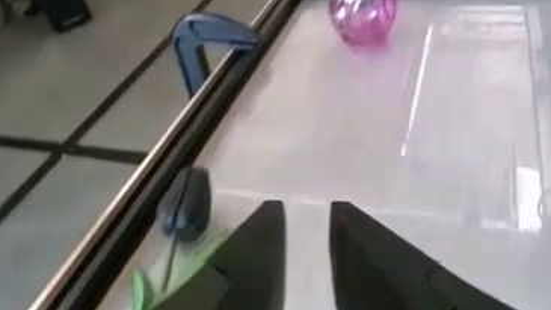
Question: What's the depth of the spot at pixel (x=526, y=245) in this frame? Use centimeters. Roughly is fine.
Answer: Approx. 26cm.

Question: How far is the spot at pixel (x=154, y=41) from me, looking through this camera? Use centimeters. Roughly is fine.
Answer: Approx. 261cm.

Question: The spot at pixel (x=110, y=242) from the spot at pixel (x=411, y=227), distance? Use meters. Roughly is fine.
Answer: Approx. 0.18m.

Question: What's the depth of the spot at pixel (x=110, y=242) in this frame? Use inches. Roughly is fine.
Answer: Approx. 12in.

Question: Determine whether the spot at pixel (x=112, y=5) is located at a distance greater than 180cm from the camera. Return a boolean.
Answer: True

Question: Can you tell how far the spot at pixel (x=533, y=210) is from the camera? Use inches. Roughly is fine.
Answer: Approx. 11in.

